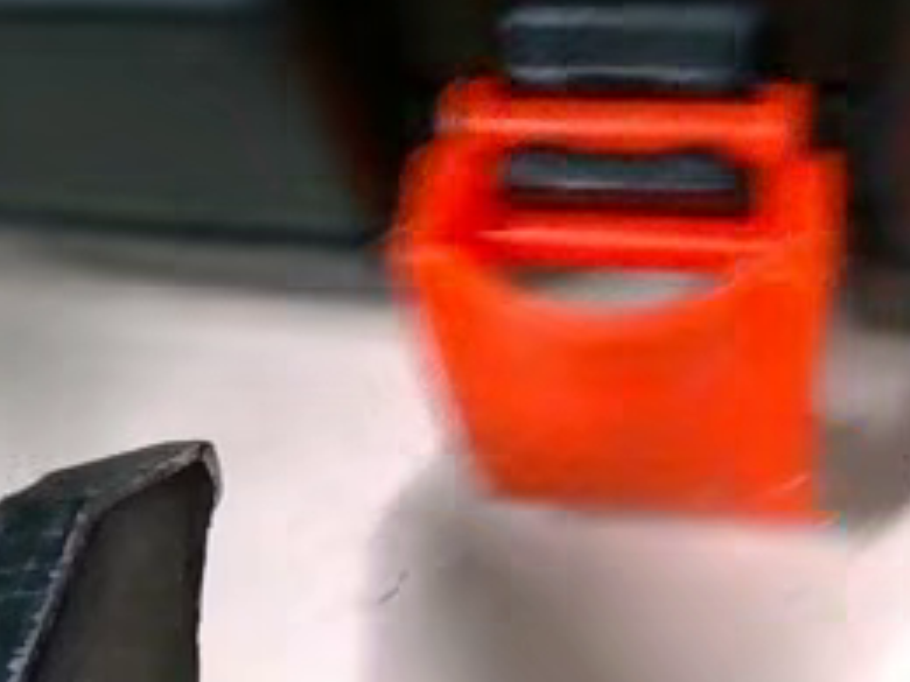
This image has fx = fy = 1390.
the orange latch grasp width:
1.0 inches.
